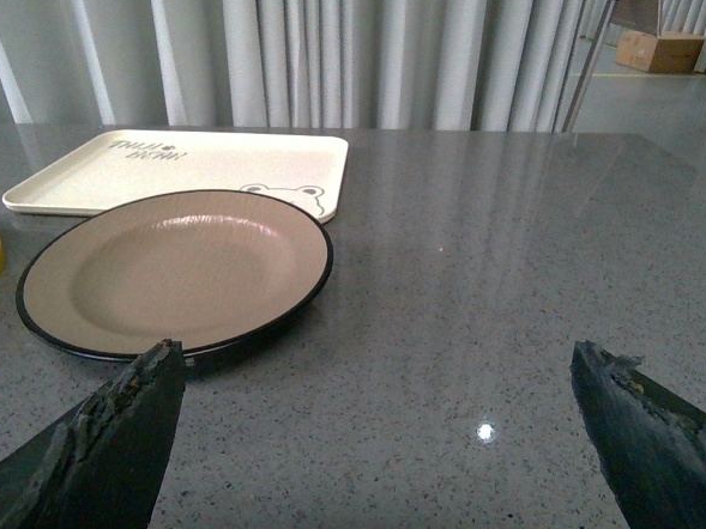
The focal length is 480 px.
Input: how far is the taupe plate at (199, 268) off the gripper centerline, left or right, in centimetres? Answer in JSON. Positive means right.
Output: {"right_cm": -11.5}
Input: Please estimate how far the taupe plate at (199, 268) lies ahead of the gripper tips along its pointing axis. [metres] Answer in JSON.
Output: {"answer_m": 0.253}
